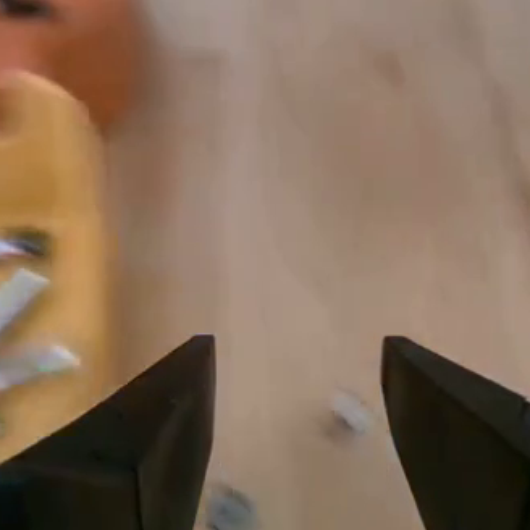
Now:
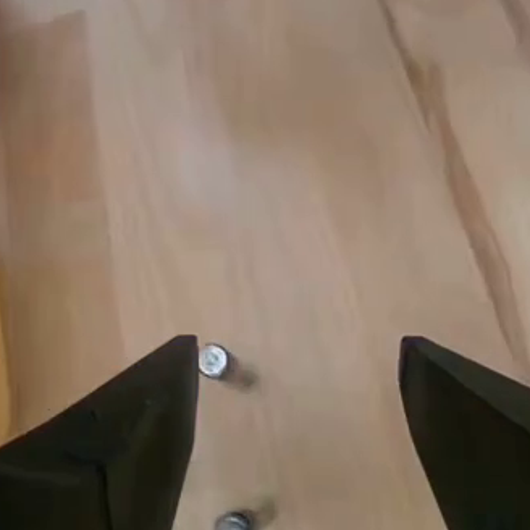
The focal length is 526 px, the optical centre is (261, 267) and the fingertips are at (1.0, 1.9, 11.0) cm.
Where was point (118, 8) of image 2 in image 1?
[259, 57]
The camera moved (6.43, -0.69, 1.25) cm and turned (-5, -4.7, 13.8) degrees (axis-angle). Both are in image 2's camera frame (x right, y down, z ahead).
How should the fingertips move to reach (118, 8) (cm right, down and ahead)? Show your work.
In image 1: (259, 57)
Lens distortion: small
With the camera's turn undone = (259, 57) rotated by (5, 4.7, -13.8) degrees = (245, 4)
Disparity in x = 245 - 118 = 127 px
Pixels from centre = 245 - 261 = -16 px
Depth = (focal length × move right - pixels from centre × move ahead) / disparity = (526 × 6.43 - (-16) × 1.25) / 127 = (3382.18 - (-20)) / 127 = 3402.18 / 127 = 26.8 cm
Right of the camera = (x - centre x) × depth / focal length = (118 - 261) × 26.8 / 526 = -7.3 cm
Down from the camera = (y - centre y) × depth / focal length = (8 - 267) × 26.8 / 526 = -13.2 cm
From the fingertips = (right, down, depth) - fingertips = (-7.3, -13.2, 26.8) - (1.0, 1.9, 11.0) = (-8.3, -15.1, 15.8) cm
Would the fingertips close on that exact spot? no
